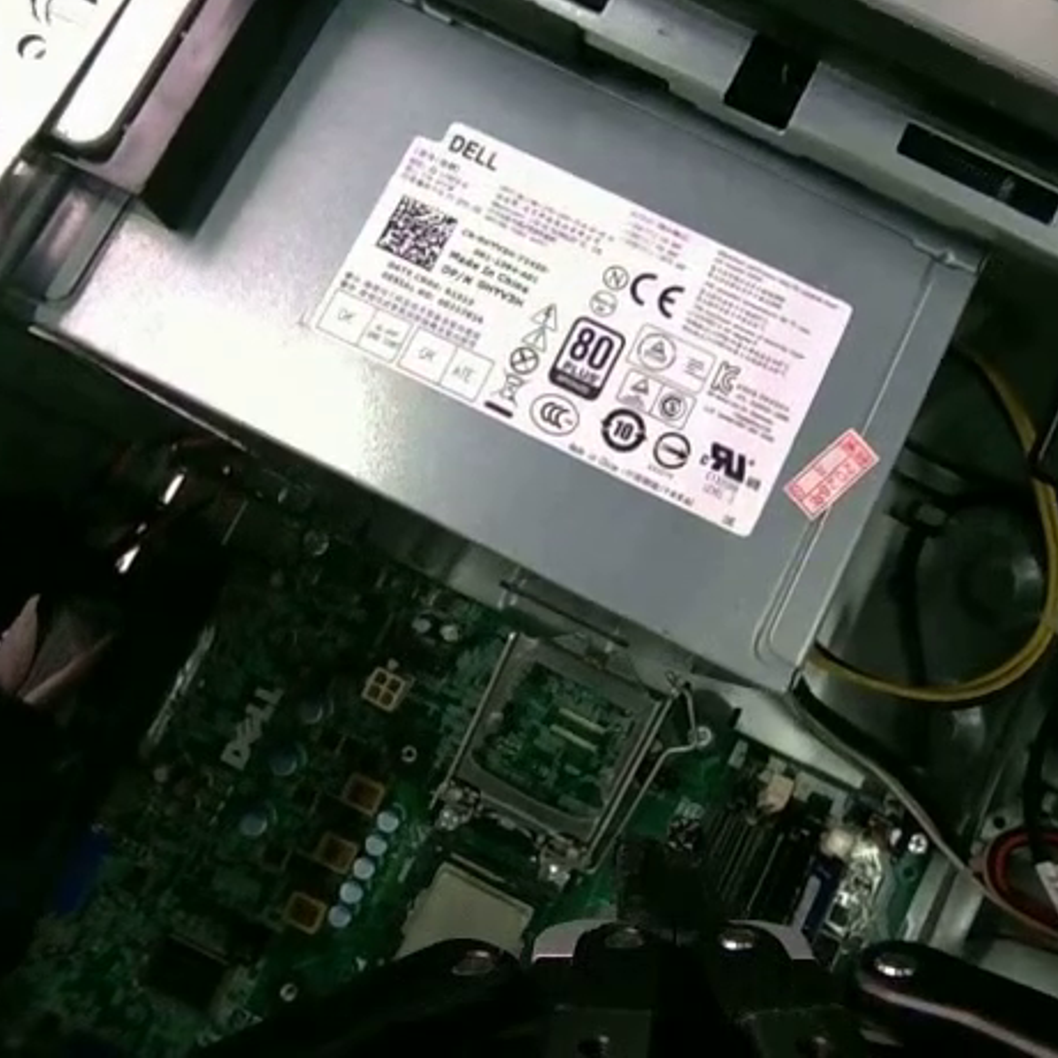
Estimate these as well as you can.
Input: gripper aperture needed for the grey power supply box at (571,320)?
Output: Roughly 7.9 cm.
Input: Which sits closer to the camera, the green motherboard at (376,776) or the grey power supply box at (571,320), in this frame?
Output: The grey power supply box.
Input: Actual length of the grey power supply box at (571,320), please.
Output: Roughly 11.6 cm.
